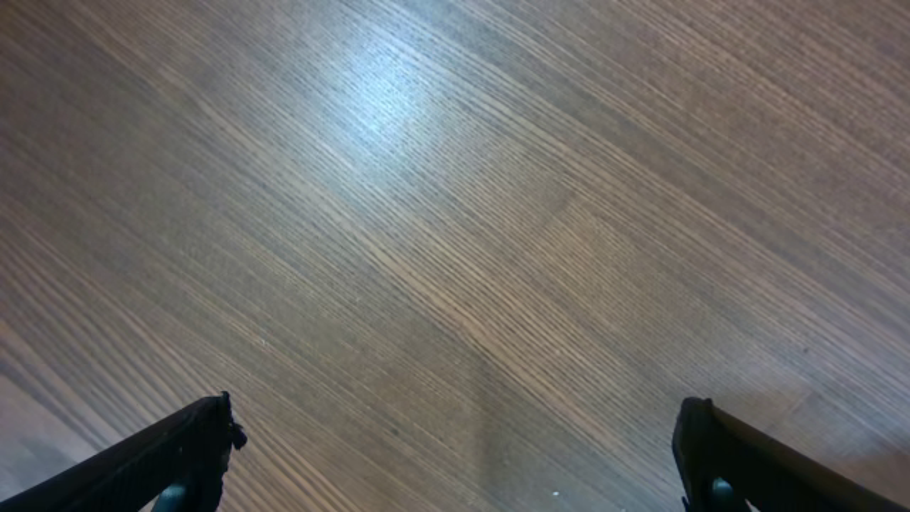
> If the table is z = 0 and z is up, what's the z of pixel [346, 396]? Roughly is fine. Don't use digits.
zero centimetres
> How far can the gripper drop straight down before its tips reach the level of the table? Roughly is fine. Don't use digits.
seventeen centimetres
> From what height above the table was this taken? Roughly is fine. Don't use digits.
twenty-six centimetres
